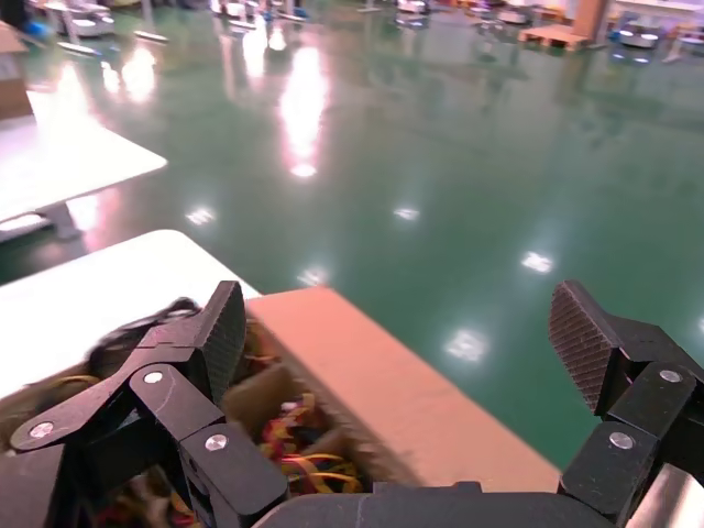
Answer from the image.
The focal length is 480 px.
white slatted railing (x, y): no white slatted railing in this image
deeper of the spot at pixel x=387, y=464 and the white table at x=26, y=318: the white table at x=26, y=318
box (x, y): x=389, y=386
